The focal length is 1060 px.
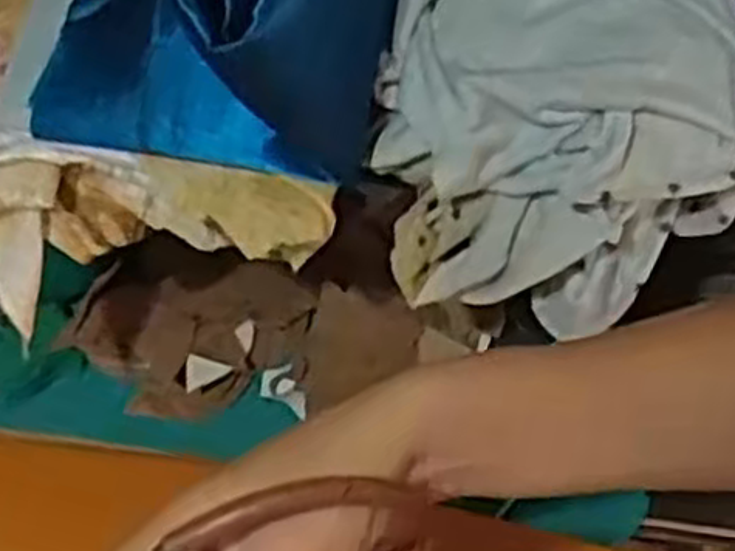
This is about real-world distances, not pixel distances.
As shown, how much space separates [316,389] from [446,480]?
46.5 centimetres

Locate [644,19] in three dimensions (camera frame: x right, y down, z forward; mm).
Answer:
(134, -122, 515)

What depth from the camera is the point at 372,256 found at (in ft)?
2.823

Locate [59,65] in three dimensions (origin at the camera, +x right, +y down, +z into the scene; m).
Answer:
(-0.162, -0.110, 0.582)

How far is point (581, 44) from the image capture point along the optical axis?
512 millimetres

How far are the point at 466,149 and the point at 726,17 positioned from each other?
0.478 ft

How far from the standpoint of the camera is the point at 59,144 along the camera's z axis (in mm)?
578

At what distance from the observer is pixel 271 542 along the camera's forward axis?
307 millimetres

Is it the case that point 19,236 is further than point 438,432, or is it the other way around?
point 19,236

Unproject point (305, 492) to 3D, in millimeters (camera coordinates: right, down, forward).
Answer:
(-18, 63, 302)

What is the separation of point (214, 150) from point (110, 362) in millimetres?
294

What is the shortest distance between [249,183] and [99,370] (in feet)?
1.028

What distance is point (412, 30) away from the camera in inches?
21.64

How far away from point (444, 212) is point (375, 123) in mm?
60

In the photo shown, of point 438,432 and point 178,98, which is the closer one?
point 438,432

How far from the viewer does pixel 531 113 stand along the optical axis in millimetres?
516

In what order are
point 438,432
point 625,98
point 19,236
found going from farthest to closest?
point 19,236
point 625,98
point 438,432

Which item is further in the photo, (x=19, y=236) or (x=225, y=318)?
(x=225, y=318)

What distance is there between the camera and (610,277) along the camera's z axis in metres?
0.568

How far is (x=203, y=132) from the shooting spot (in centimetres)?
56.4

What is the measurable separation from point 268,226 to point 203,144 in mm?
54

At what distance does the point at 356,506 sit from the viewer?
0.309 meters

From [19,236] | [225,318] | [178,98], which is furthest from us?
[225,318]
